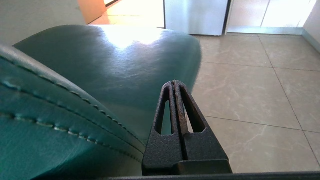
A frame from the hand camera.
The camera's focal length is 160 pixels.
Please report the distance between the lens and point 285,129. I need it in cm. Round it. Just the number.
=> 83
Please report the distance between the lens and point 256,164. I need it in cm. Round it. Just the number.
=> 71
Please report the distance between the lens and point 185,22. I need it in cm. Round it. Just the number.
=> 168
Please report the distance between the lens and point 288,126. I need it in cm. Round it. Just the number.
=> 85
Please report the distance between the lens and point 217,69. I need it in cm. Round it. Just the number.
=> 127
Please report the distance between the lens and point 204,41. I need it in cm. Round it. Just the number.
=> 164
